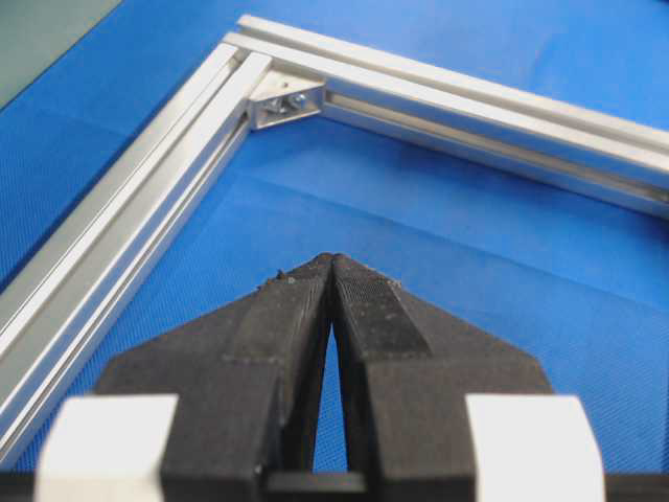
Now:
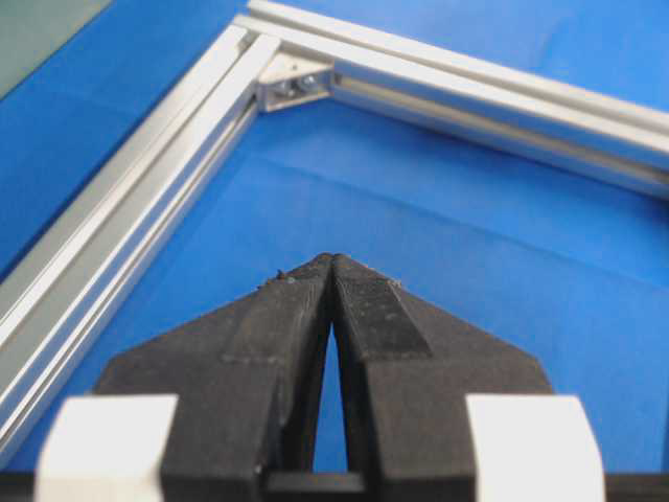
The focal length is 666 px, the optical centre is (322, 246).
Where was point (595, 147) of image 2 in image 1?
[588, 165]
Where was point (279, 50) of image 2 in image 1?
[270, 68]
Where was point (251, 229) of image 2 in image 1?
[241, 248]
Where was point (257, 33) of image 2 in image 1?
[248, 51]
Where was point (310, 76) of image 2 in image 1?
[302, 94]
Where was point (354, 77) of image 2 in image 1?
[346, 95]
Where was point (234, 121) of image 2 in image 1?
[226, 139]
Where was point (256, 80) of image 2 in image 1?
[247, 97]
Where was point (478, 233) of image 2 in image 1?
[470, 252]
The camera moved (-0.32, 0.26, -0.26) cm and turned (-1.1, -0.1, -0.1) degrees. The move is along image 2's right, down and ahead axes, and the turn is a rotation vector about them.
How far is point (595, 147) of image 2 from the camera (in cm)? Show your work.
In image 1: (588, 165)
Lens distortion: small
Corrected for the turn = (588, 165) rotated by (1.1, 0.1, 0.1) degrees = (590, 152)
Disparity in x = 590 − 595 = -5 px, too small to triangulate
Estimated depth ≈ 30.4 cm
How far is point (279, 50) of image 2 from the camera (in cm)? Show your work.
In image 1: (270, 68)
Lens distortion: small
Corrected for the turn = (270, 68) rotated by (1.1, 0.1, 0.1) degrees = (271, 54)
Disparity in x = 271 − 279 = -8 px, too small to triangulate
Estimated depth ≈ 32.7 cm
